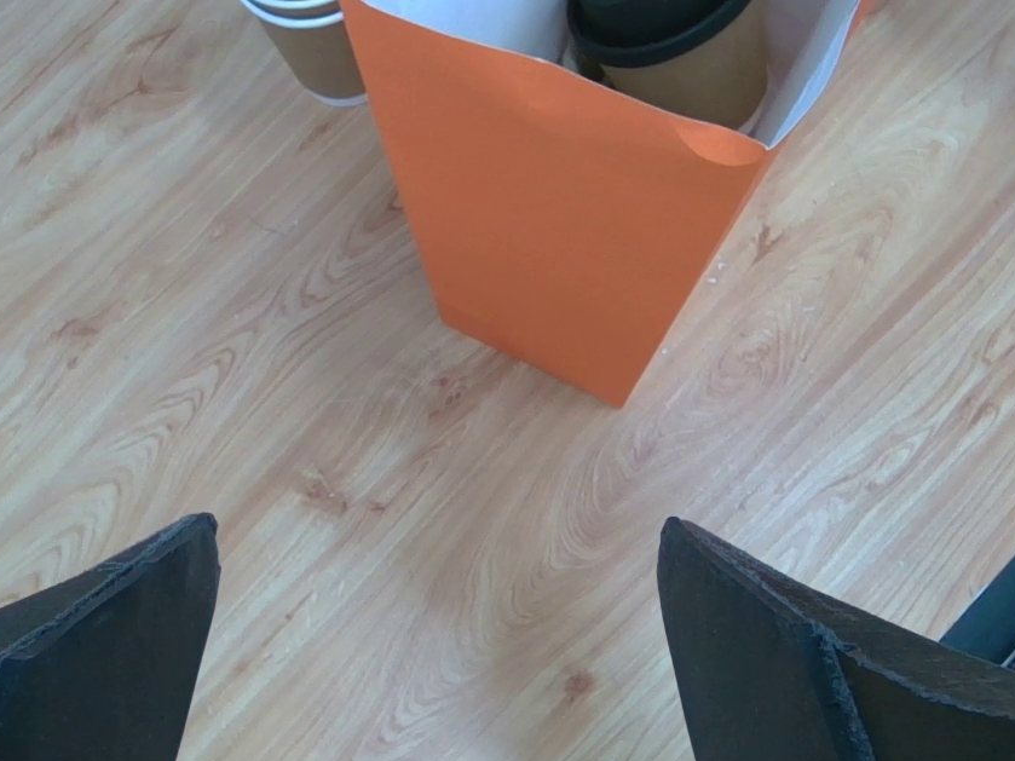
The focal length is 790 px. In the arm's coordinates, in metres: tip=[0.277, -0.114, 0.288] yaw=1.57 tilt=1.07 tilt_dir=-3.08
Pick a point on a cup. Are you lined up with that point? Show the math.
Cup: at (696, 74)
Where the gripper would land if lowered straight down: (499, 578)
Offset right in the picture ≈ 0.093 m
Offset up in the picture ≈ 0.220 m
Picture right, in the arm's axes = (cos(yaw), sin(yaw)) = (cos(1.57), sin(1.57)) = (0.001, 1.000)
Picture up, in the arm's axes = (-sin(yaw), cos(yaw)) = (-1.000, 0.001)
Move = offset right × picture right + offset up × picture up = 0.093 × (0.001, 1.000) + 0.220 × (-1.000, 0.001) = (-0.220, 0.093) m
Goal = tip + move = (0.277, -0.114) + (-0.220, 0.093) = (0.057, -0.021) m
Length of the move = √((-0.220)² + 0.093²) = 0.239 m
Lined up (within 0.02 m)? 0.239 ≥ 0.02, so no
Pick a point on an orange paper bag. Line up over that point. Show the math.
Orange paper bag: at (577, 191)
Where the gripper would land if lowered straight down: (499, 578)
Offset right in the picture ≈ 0.032 m
Offset up in the picture ≈ 0.103 m
Picture right, in the arm's axes = (cos(yaw), sin(yaw)) = (cos(1.57), sin(1.57)) = (0.001, 1.000)
Picture up, in the arm's axes = (-sin(yaw), cos(yaw)) = (-1.000, 0.001)
Move = offset right × picture right + offset up × picture up = 0.032 × (0.001, 1.000) + 0.103 × (-1.000, 0.001) = (-0.103, 0.032) m
Goal = tip + move = (0.277, -0.114) + (-0.103, 0.032) = (0.174, -0.082) m
Length of the move = √((-0.103)² + 0.032²) = 0.108 m
Lined up before moving (within 0.02 m)? 0.108 ≥ 0.02, so no
